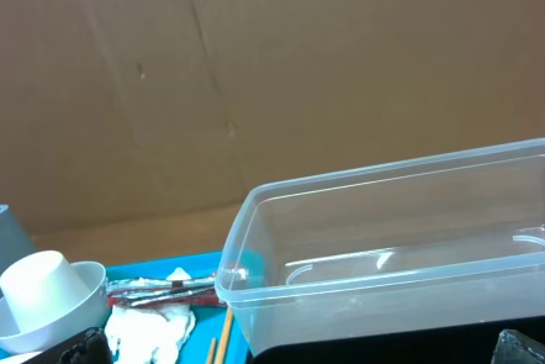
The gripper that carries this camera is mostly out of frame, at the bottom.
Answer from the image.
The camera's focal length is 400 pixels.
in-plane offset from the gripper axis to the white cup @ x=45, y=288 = left: 0.242 m / down: 0.156 m
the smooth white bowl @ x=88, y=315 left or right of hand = left
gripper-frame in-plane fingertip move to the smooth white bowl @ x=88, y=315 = left: 0.209 m / down: 0.189 m
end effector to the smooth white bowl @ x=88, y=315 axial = 0.236 m
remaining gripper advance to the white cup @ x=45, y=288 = 0.235 m
